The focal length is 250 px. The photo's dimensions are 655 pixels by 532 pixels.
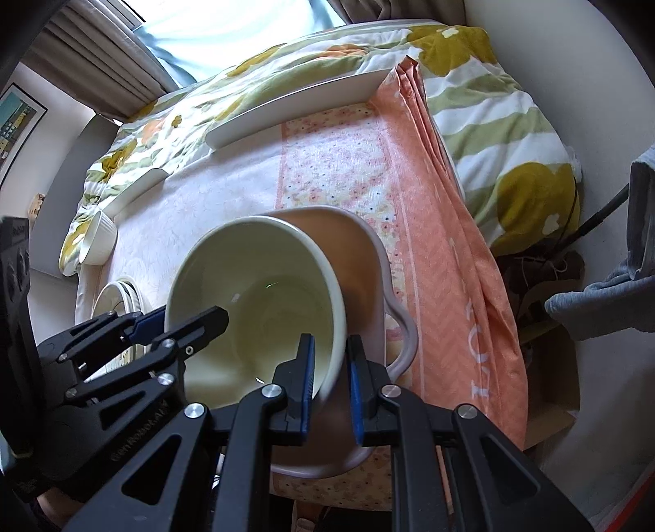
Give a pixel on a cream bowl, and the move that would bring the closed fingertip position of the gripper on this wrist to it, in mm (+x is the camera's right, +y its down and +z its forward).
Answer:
(262, 303), offset (-45, -20, 35)

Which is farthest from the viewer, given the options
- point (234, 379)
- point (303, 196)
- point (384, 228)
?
point (303, 196)

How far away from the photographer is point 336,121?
0.786 feet

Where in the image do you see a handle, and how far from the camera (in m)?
(410,333), 0.113 m

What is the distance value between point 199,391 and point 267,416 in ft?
0.292

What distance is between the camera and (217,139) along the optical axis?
0.277 meters

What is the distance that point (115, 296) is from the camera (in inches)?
9.80

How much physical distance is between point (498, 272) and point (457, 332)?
0.052 metres

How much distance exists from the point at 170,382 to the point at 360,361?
78 mm

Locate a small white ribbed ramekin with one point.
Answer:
[98, 242]

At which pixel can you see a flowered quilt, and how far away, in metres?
(491, 98), 0.345 metres

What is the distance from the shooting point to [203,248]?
13.6cm

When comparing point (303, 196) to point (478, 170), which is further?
point (478, 170)

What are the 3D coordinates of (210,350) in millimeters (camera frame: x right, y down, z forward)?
(-77, 47, 149)

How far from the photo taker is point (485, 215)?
35.4 centimetres

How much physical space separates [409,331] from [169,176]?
0.405 meters

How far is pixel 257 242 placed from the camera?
139mm

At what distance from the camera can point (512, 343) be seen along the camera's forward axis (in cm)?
10.8

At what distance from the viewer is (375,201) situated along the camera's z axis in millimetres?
197

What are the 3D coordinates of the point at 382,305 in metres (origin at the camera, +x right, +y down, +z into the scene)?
(0.026, 0.013, 0.118)

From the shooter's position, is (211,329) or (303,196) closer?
(211,329)

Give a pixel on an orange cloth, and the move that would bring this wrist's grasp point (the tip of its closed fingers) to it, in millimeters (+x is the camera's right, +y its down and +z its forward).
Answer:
(442, 246), offset (82, -60, 40)
